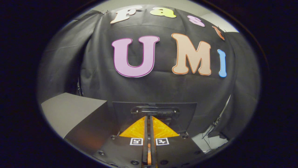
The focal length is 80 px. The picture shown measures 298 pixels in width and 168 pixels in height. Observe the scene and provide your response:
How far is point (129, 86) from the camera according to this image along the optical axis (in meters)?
0.48

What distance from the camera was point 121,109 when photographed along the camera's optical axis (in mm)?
283

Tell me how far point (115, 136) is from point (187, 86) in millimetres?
480

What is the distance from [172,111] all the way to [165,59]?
0.30 meters

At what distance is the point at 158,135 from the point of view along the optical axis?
0.08 meters

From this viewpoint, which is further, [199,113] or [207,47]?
[199,113]

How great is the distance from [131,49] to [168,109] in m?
0.42

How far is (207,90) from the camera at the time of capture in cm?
46.0

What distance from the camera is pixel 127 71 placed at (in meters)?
0.45

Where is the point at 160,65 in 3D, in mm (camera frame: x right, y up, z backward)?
(54, 139, -409)

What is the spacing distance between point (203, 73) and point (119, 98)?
61.5cm

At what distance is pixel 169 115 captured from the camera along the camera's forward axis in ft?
0.89

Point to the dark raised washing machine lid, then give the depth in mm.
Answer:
(186, 111), 274 mm

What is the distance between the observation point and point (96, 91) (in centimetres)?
49.0

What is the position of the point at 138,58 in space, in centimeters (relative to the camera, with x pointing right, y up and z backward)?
(-7.4, 19.4, -41.4)

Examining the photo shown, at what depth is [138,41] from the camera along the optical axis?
1.207 feet

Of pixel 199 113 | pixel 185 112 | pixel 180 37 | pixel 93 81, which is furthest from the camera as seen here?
pixel 199 113

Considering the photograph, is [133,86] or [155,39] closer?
[155,39]
